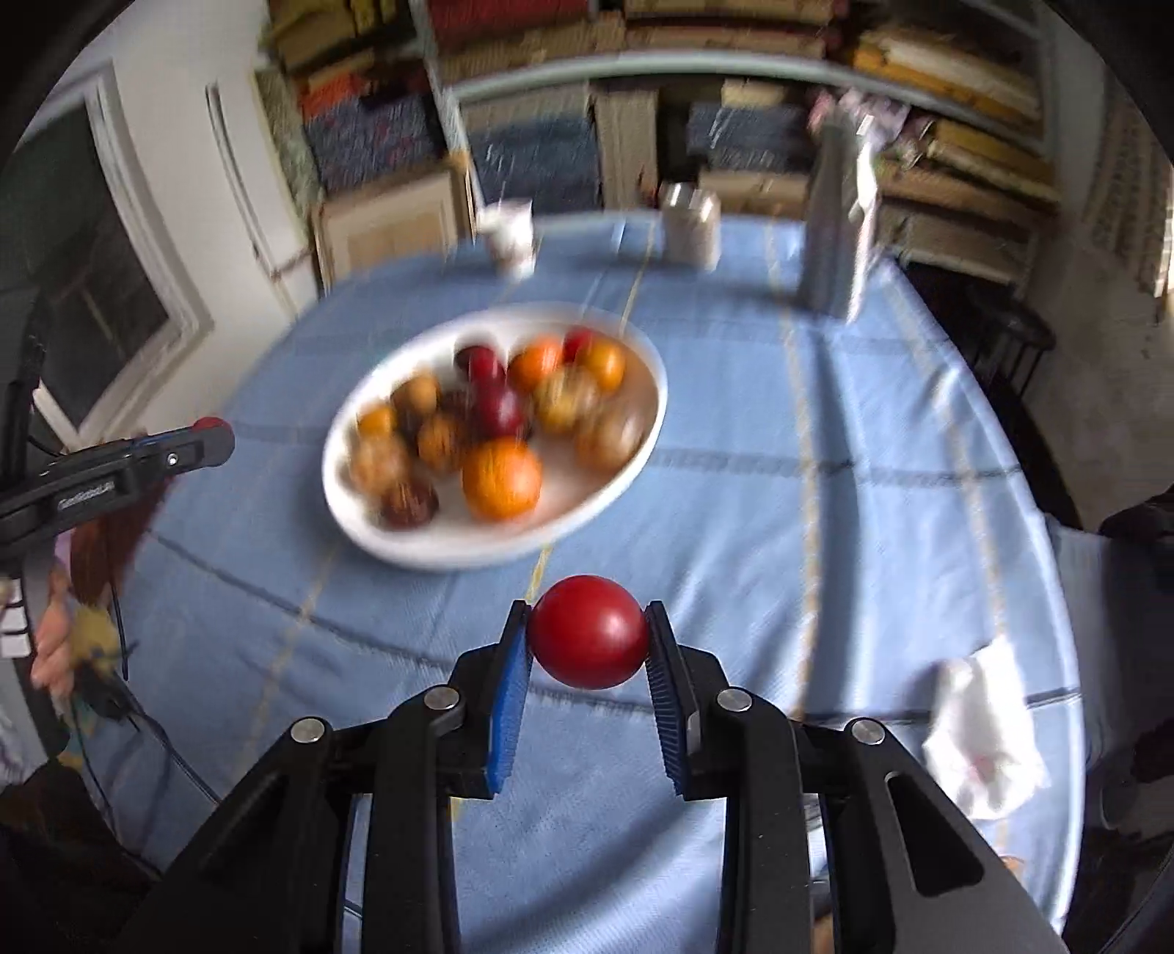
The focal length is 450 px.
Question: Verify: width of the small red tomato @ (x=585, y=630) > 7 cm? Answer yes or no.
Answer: No.

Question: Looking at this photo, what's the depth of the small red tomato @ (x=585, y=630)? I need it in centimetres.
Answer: 10 cm.

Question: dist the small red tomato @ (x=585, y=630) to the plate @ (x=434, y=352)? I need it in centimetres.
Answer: 35 cm.

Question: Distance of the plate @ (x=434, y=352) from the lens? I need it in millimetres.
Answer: 375 mm.

